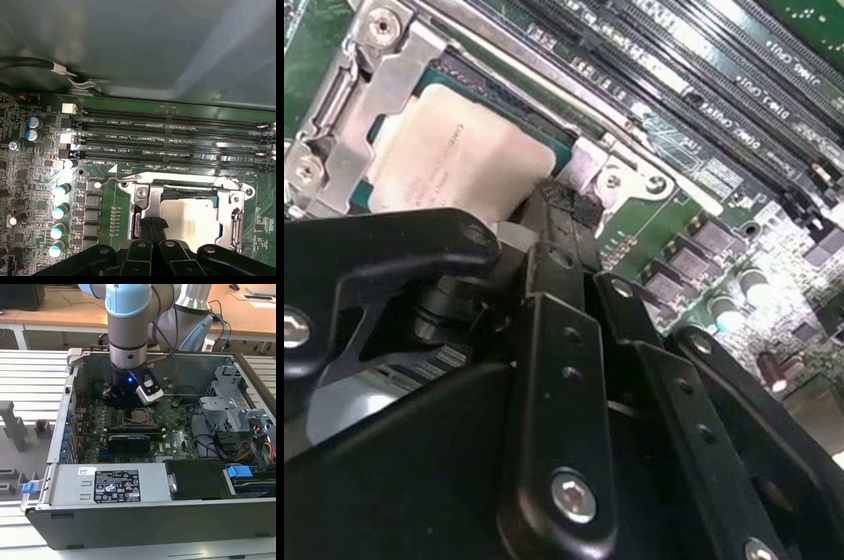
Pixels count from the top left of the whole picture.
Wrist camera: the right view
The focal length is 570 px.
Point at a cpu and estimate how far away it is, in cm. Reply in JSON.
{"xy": [454, 157], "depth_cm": 14.8}
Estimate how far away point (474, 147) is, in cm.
14.6
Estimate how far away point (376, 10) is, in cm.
13.2
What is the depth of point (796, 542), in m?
0.09
